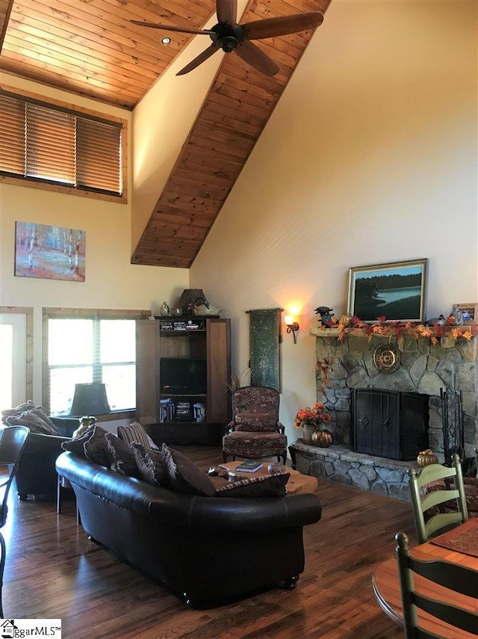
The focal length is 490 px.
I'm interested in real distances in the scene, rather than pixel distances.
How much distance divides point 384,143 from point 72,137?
455 centimetres

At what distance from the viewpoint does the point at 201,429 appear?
25.4ft

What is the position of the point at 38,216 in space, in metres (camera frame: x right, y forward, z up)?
(-2.85, 7.00, 1.47)

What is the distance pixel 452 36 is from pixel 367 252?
7.74 feet

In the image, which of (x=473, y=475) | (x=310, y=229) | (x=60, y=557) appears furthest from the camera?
(x=310, y=229)

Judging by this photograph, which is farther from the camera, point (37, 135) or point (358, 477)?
point (37, 135)

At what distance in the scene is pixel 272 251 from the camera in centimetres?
715

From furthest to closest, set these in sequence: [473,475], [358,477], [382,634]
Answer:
1. [358,477]
2. [473,475]
3. [382,634]

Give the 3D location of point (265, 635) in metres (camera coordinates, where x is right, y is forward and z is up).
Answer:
(0.15, 2.75, -1.77)

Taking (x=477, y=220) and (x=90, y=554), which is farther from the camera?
(x=477, y=220)

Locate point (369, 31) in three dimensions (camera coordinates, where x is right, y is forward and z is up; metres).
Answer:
(1.54, 5.82, 3.41)

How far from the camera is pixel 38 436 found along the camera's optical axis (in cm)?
496

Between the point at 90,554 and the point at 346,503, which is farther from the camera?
the point at 346,503

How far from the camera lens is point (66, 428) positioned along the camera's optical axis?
5949 millimetres

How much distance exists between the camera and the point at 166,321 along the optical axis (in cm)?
793

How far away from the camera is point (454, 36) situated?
5039 millimetres

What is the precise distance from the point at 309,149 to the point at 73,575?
556 cm

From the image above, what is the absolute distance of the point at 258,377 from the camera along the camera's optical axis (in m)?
7.34

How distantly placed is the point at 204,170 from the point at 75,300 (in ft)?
8.94

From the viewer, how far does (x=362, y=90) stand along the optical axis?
19.5 feet

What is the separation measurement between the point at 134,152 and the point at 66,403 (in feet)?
13.5

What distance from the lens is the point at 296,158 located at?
6793 mm

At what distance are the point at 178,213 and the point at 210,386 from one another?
275cm
